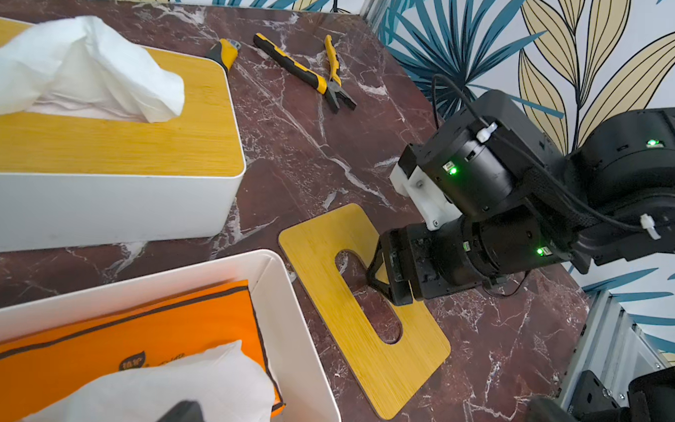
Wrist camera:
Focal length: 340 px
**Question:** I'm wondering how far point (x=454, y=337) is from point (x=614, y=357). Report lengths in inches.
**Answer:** 12.8 in

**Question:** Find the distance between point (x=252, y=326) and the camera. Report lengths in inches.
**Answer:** 9.2 in

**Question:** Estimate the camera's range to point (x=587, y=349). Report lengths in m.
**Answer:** 0.486 m

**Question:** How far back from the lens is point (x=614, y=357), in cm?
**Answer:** 50.1 cm

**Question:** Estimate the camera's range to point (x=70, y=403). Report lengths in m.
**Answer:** 0.157 m

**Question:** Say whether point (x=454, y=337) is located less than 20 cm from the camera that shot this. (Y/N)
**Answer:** N

